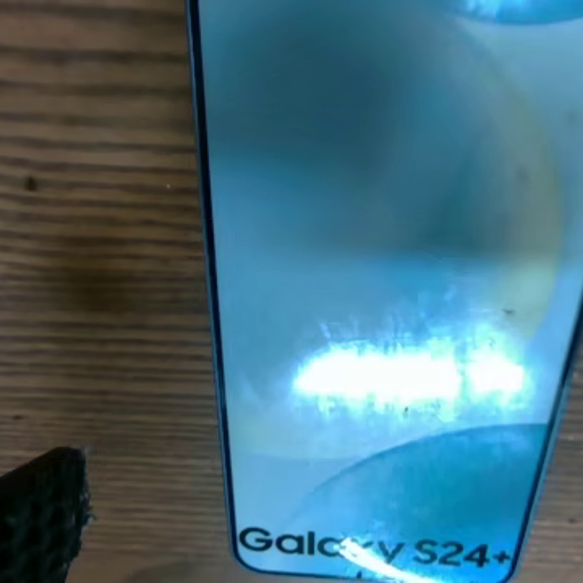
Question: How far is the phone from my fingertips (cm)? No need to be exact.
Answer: Approx. 6 cm

